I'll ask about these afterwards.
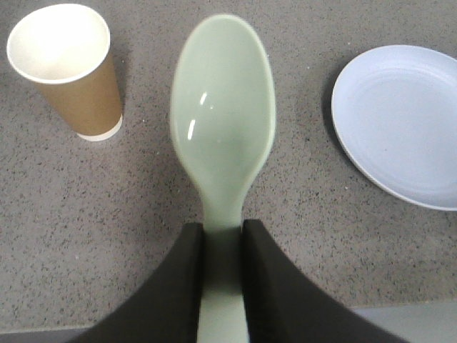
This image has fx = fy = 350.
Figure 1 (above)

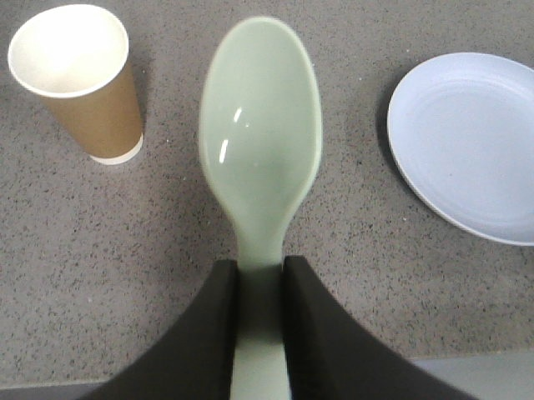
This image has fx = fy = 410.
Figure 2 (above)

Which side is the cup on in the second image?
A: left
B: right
A
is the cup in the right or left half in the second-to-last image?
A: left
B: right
A
